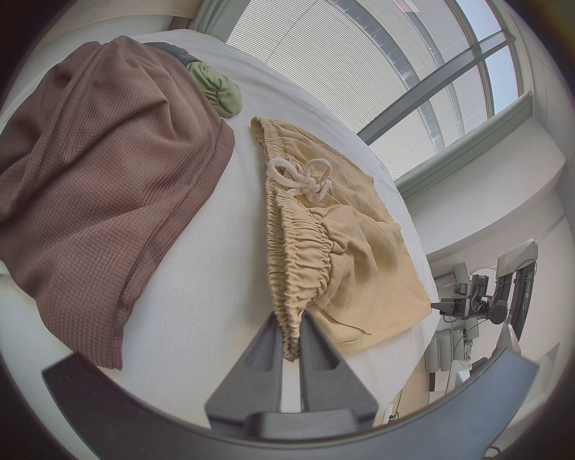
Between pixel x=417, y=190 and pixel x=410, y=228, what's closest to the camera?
pixel x=410, y=228

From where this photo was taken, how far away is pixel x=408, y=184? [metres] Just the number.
1.491

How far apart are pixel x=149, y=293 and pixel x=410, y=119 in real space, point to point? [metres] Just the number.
1.807

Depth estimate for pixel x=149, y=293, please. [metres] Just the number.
0.079

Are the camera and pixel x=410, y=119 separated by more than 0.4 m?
yes

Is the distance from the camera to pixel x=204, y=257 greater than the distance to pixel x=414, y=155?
no

